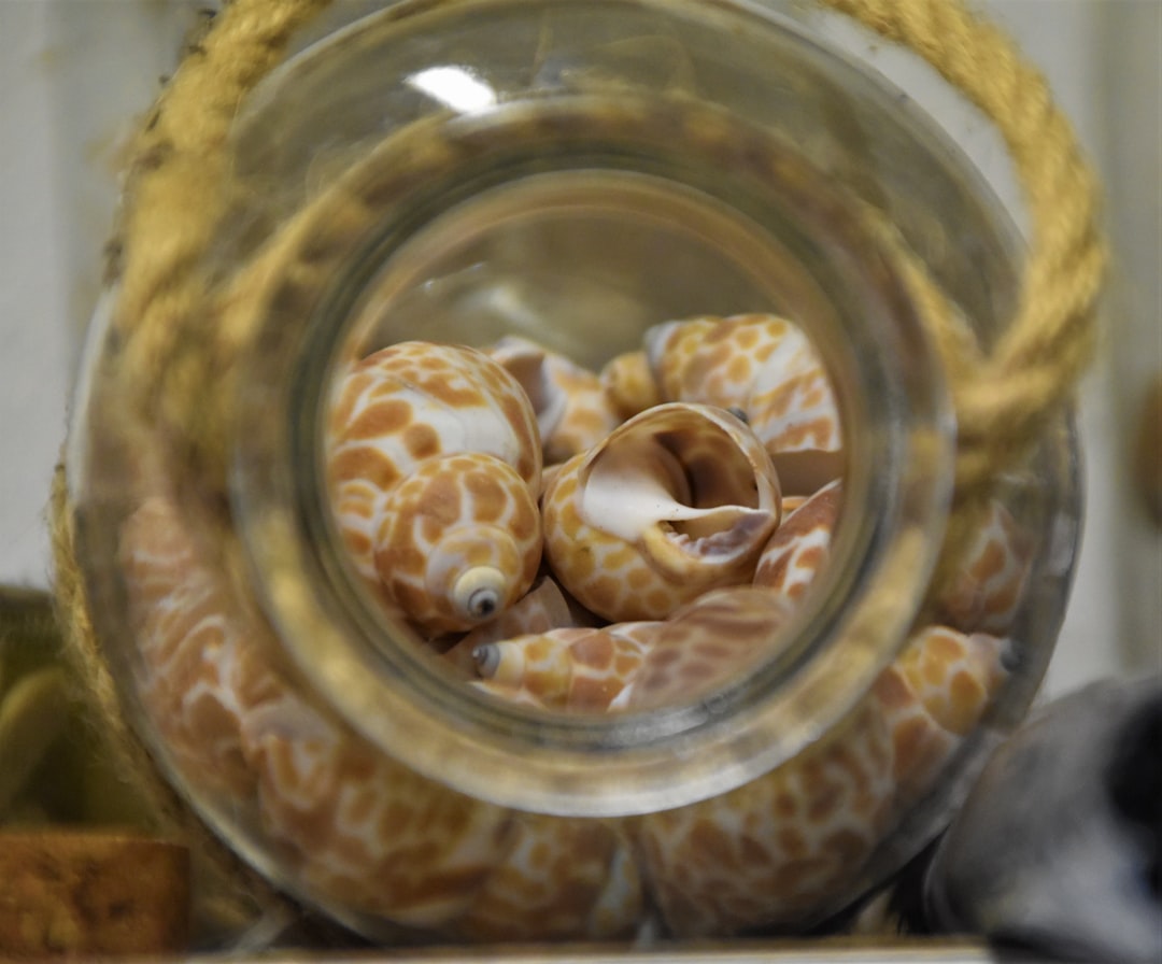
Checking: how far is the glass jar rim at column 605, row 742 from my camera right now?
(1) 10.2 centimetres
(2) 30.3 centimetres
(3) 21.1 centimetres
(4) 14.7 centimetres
3
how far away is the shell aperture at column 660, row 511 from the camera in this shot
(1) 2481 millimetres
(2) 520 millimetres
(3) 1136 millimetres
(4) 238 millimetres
4
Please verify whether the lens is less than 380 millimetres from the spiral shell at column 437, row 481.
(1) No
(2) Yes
2
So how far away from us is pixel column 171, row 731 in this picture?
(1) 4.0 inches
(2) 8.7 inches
2
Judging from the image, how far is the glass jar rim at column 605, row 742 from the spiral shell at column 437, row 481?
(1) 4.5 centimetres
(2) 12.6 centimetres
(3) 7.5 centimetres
1
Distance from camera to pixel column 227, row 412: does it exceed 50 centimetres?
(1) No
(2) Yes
1
